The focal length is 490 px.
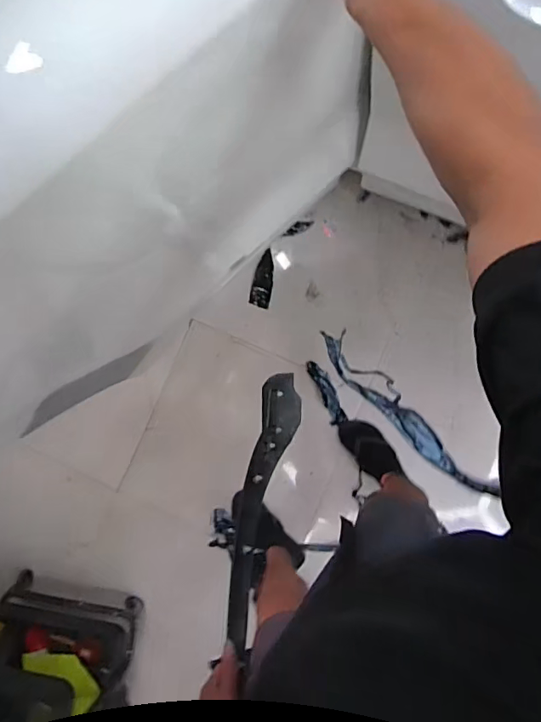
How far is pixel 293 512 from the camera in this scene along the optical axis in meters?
1.52

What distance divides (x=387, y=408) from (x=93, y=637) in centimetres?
109.7

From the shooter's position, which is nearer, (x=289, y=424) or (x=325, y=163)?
(x=325, y=163)

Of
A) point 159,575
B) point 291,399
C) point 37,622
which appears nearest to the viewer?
point 291,399

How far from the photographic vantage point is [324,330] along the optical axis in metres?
1.55

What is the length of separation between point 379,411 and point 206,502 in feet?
2.17

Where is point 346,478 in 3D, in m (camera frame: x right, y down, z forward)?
(0.230, 0.354, 1.483)

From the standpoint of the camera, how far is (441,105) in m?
0.34

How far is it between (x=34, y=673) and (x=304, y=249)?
1444mm

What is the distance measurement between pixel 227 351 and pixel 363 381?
0.45 meters

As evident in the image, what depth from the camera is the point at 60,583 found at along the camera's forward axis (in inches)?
65.20

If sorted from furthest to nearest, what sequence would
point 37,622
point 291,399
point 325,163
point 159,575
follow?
point 159,575 → point 37,622 → point 291,399 → point 325,163

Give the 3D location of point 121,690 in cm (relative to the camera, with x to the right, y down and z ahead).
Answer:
(-42.4, 93.6, 139.3)

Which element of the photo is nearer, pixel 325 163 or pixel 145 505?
pixel 325 163

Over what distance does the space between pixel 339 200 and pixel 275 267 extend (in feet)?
0.96

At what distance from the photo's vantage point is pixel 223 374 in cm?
162.3

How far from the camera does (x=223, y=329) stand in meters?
1.59

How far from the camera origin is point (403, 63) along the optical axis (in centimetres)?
36.3

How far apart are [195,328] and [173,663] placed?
1.08m

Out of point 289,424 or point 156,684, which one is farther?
point 156,684

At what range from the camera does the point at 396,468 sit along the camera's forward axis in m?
1.45

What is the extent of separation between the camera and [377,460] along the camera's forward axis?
4.711 feet

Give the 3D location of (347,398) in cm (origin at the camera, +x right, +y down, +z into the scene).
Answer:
(23.8, 11.4, 151.5)
